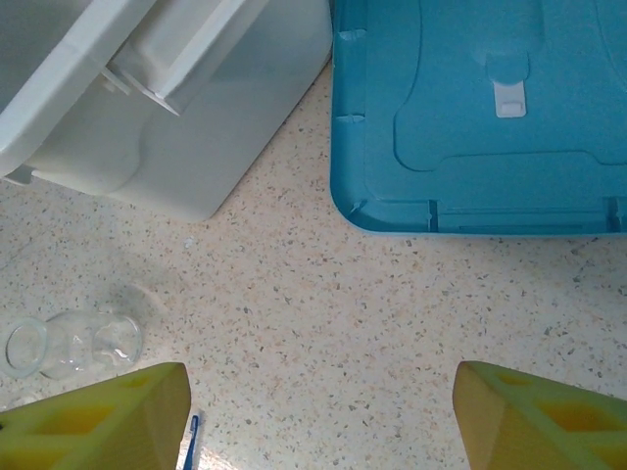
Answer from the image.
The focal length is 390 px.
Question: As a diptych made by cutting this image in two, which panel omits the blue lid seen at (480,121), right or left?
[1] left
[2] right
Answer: 1

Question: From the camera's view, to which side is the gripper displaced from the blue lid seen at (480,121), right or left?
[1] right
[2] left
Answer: 2

